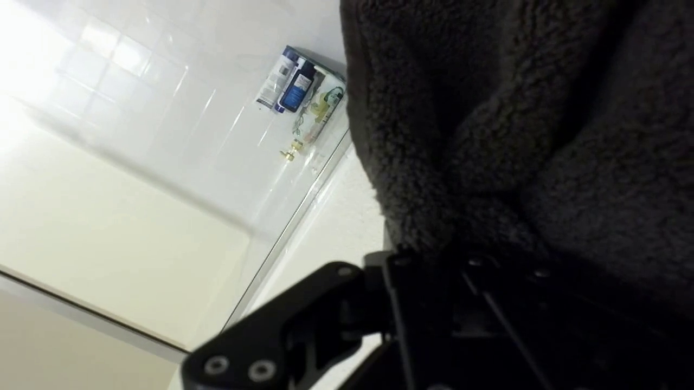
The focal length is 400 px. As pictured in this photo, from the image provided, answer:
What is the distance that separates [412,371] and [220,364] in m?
0.04

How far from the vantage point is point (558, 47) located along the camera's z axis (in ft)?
0.42

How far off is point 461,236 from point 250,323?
0.263 ft

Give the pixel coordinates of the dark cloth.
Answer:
(488,136)

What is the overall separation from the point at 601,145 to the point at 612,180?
0.037 ft

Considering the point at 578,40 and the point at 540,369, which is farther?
the point at 578,40

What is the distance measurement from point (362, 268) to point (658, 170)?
0.09 m

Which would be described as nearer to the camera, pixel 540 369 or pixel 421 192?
pixel 540 369

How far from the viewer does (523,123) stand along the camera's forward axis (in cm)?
13.4

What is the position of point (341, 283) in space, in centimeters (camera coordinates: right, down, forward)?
(-0.2, 2.5, 11.3)

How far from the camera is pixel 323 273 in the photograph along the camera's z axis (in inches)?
4.67

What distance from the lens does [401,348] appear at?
0.281ft

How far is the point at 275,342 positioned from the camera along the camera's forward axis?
8.9 cm

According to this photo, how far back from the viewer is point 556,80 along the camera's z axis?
12.9cm

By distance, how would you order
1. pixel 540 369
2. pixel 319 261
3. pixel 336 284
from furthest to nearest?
pixel 319 261 → pixel 336 284 → pixel 540 369

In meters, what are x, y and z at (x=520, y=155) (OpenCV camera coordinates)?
(0.059, -0.015, 0.138)

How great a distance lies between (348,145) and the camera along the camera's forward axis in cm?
73.8

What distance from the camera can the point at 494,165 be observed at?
0.462 feet
